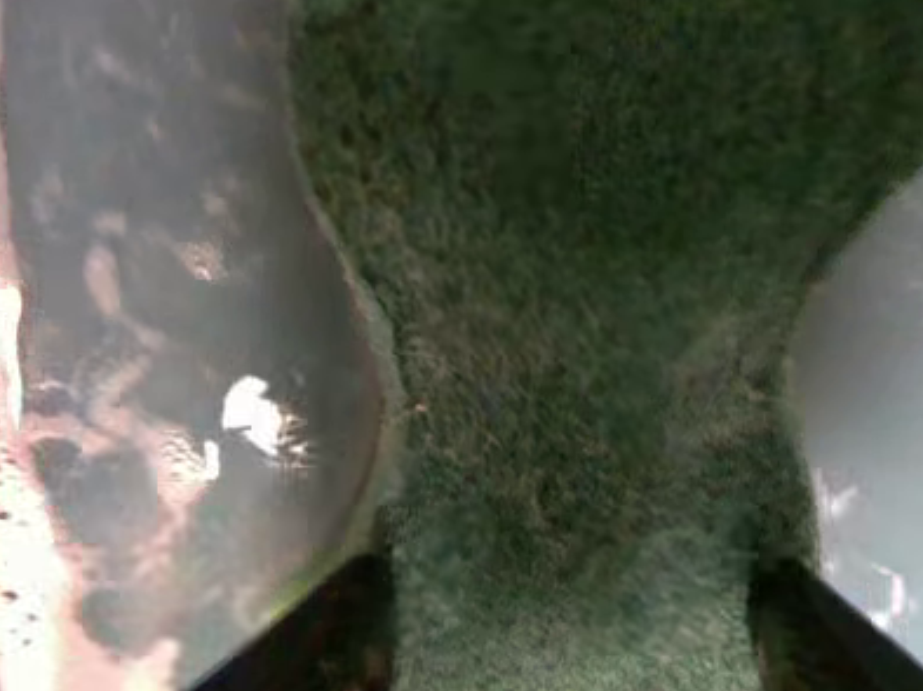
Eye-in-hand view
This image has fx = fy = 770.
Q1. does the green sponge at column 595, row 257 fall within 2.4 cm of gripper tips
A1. No.

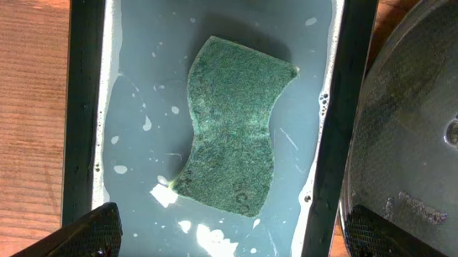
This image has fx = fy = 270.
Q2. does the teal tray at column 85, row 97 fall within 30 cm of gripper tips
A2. Yes.

